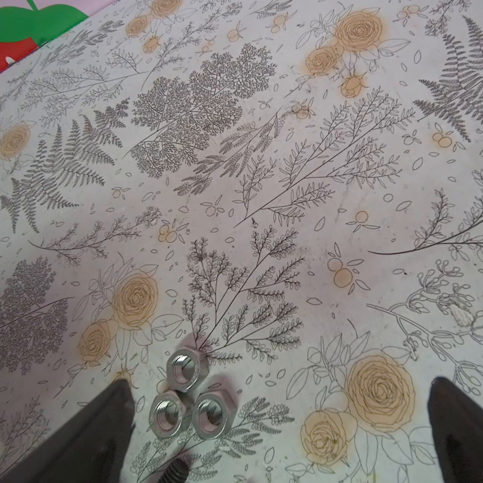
Someone directly in front of the camera, looking back at it, wants to face the floral table cover @ [329, 171]. Should they turn right or left?
Answer:
Left
Compared with the spot now at the image centre, does the floral table cover @ [329, 171] slip out of the picture earlier or later when the camera turns right?
Answer:
Later
